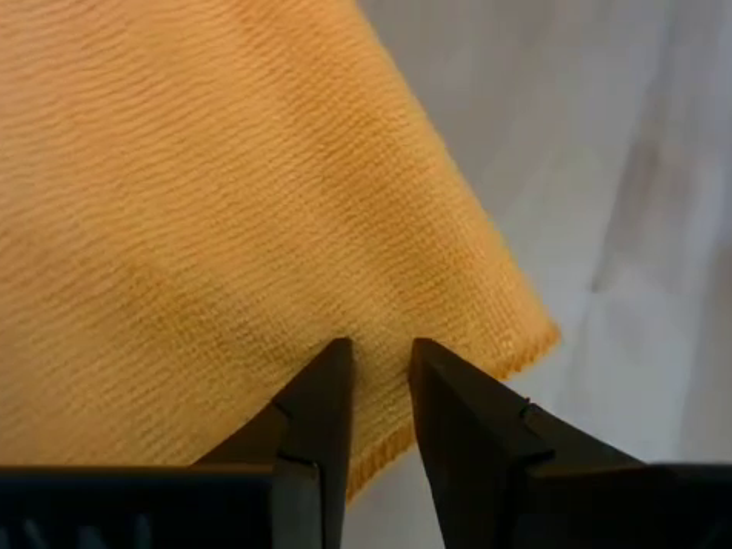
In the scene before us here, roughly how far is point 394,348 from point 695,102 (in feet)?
0.465

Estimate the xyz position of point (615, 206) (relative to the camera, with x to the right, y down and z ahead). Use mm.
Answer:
(71, -19, 148)

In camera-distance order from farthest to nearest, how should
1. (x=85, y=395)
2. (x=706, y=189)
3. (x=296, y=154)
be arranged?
1. (x=706, y=189)
2. (x=296, y=154)
3. (x=85, y=395)

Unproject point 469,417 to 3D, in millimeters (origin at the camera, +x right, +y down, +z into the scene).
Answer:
(14, 20, 70)

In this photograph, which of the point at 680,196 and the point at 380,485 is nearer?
the point at 380,485

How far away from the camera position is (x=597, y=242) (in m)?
0.142

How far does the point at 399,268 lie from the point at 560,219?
5.2 centimetres

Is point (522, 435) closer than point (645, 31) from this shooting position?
Yes

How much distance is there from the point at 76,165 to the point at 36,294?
0.085 feet

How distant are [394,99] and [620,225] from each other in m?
0.078

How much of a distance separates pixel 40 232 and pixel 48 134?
0.020m

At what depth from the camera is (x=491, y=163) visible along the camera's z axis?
0.130m

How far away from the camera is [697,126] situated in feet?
0.564

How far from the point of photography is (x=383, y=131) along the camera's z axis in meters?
0.115

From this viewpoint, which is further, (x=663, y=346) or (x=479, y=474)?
(x=663, y=346)

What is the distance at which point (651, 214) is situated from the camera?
0.154m

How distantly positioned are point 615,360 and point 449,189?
0.219 feet

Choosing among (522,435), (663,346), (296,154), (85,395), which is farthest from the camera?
(663,346)

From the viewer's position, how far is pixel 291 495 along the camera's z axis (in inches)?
1.64

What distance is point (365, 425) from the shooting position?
106mm

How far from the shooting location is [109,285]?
0.091 metres

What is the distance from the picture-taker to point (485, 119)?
0.131 meters

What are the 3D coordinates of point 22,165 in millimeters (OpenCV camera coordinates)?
(-65, -21, 88)
